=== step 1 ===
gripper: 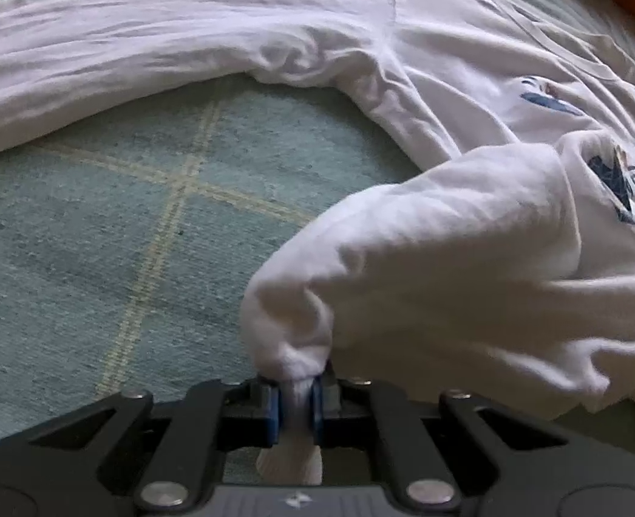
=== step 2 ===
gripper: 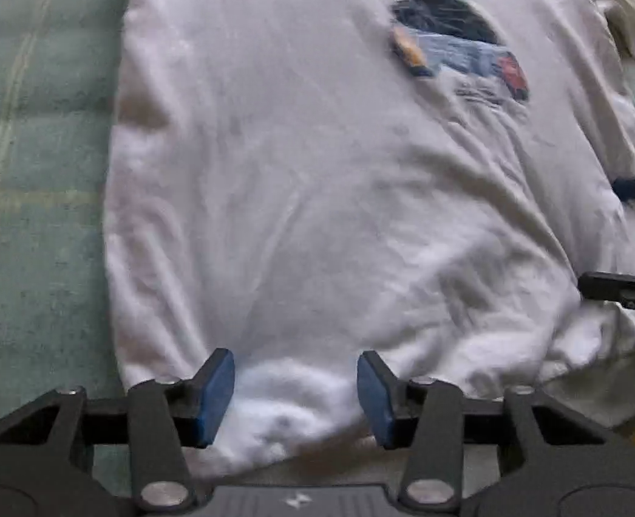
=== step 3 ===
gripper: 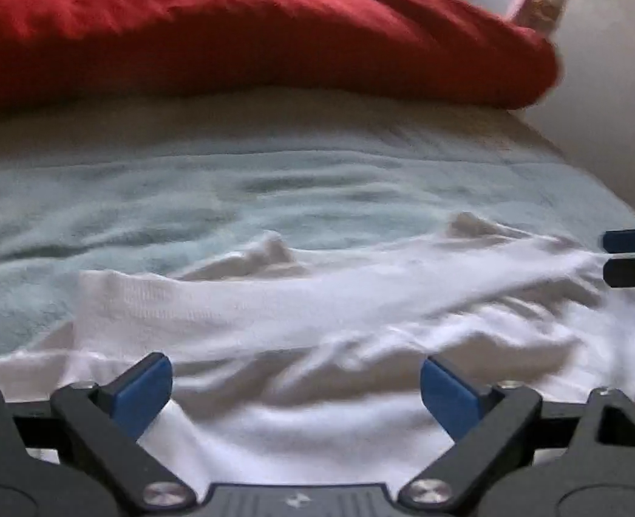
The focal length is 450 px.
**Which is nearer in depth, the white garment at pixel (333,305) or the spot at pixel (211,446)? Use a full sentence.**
Of the white garment at pixel (333,305) and the spot at pixel (211,446), the lower depth value goes to the spot at pixel (211,446).

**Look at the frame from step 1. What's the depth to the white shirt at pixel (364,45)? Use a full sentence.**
Along the camera's viewing axis, the white shirt at pixel (364,45) is 0.229 metres out.

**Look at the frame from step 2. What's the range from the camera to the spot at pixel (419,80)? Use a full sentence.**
From the look of it, the spot at pixel (419,80) is 0.226 metres from the camera.

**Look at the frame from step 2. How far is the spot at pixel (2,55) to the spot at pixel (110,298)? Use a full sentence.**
The distance separating the spot at pixel (2,55) and the spot at pixel (110,298) is roughly 0.137 metres.

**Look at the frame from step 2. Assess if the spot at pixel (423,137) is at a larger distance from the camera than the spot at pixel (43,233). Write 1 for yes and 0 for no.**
1

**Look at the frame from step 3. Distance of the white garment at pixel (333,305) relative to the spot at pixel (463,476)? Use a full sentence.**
The straight-line distance between the spot at pixel (463,476) and the white garment at pixel (333,305) is 0.139 metres.

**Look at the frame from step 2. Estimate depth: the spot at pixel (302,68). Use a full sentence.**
The estimated depth of the spot at pixel (302,68) from the camera is 0.206 metres.

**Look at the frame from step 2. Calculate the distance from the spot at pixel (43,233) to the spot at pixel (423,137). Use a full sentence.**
The spot at pixel (43,233) and the spot at pixel (423,137) are 0.177 metres apart.

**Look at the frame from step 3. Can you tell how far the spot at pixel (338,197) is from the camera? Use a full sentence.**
The z-distance from the camera to the spot at pixel (338,197) is 0.299 metres.

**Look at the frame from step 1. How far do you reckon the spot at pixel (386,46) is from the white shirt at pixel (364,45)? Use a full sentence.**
The 3D distance between the spot at pixel (386,46) and the white shirt at pixel (364,45) comes to 0.021 metres.

